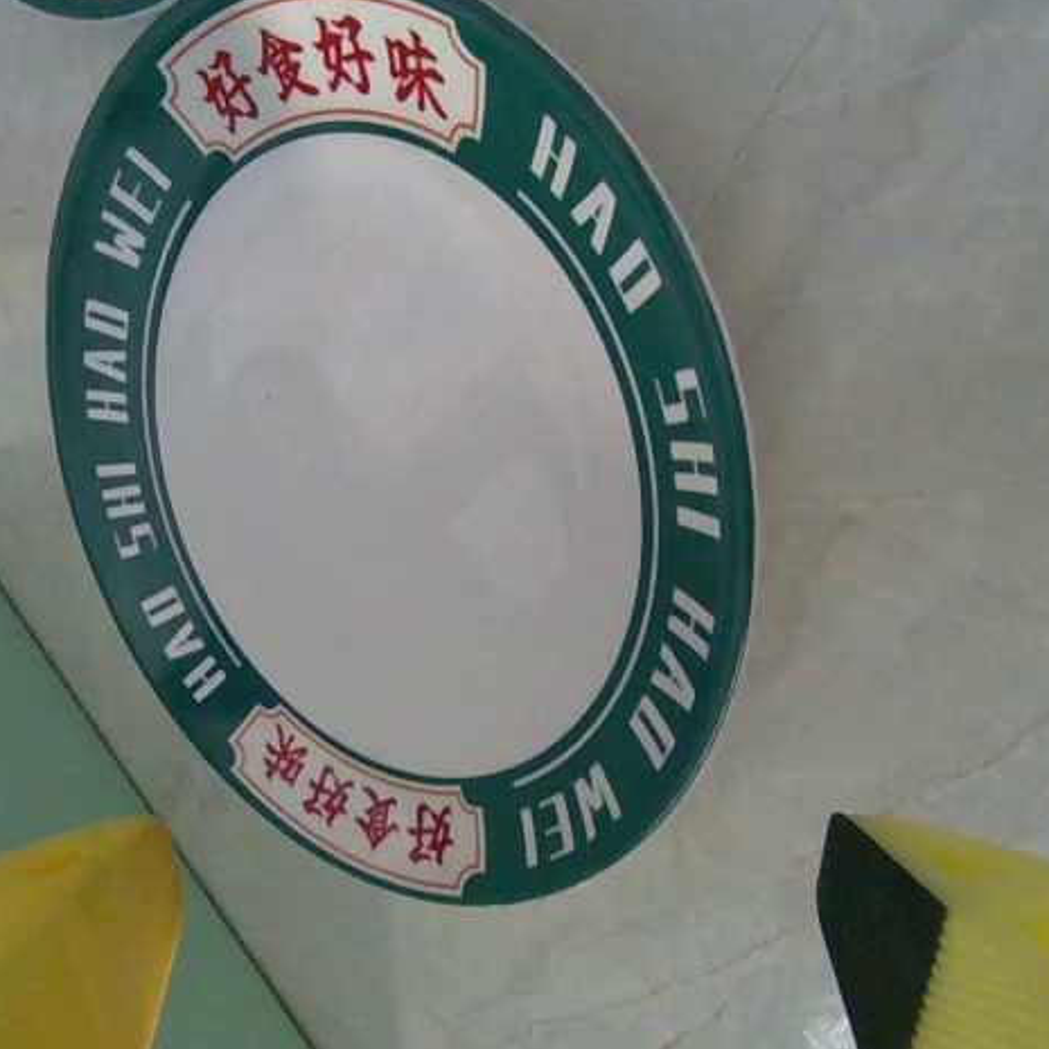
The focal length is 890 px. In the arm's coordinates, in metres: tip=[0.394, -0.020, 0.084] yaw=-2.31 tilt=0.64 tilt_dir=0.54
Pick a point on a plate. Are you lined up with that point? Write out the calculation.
Plate: at (398, 395)
Where the gripper would land if lowered vertically: (703, 677)
Gap right in the image: about -0.073 m
Gap up in the image: about 0.035 m
Image right, in the arm's axes = (cos(yaw), sin(yaw)) = (cos(-2.31), sin(-2.31)) = (-0.674, -0.739)
Image up, in the arm's axes = (-sin(yaw), cos(yaw)) = (0.739, -0.674)
Move = gap right * image right + gap up * image up = -0.073 * (-0.674, -0.739) + 0.035 * (0.739, -0.674) = (0.075, 0.030) m
Target = tip + move = (0.394, -0.020) + (0.075, 0.030) = (0.469, 0.010) m
Length of the move = sqrt(0.075^2 + 0.030^2) = 0.081 m
Lined up (within 0.02 m)? 0.081 >= 0.02, so no
